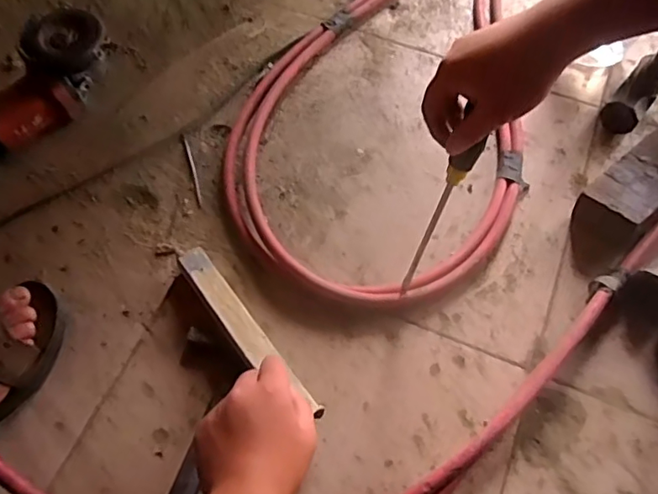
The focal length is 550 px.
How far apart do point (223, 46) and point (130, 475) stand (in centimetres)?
55.8

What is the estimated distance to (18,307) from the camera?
57.1 centimetres

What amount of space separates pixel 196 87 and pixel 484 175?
0.400 metres

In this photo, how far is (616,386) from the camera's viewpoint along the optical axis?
56.5 cm

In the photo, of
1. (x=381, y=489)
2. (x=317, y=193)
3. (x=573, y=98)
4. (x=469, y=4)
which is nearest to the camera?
(x=381, y=489)

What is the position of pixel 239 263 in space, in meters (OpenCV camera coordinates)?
(-0.102, 0.019, 0.626)

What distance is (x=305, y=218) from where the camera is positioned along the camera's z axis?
0.653 m

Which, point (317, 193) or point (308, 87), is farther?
point (308, 87)

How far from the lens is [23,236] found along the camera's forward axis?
63.8 cm

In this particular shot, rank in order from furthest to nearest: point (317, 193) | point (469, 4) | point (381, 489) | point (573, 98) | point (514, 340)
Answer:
point (469, 4)
point (573, 98)
point (317, 193)
point (514, 340)
point (381, 489)

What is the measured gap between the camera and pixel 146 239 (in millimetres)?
642

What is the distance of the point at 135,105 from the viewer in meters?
0.732

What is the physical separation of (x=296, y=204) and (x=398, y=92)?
0.223 m

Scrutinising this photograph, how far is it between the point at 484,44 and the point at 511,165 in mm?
294

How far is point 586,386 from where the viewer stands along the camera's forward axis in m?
0.565

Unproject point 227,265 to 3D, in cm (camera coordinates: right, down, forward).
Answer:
(-11.5, 2.1, 62.5)

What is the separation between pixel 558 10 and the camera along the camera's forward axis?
36.9 centimetres

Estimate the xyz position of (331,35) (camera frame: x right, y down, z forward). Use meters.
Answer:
(0.004, -0.298, 0.775)

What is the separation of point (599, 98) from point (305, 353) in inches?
20.97

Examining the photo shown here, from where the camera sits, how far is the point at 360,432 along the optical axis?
54.2 centimetres

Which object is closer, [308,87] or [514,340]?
[514,340]

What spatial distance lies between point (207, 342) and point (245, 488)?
223 mm

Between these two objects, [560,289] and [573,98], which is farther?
[573,98]
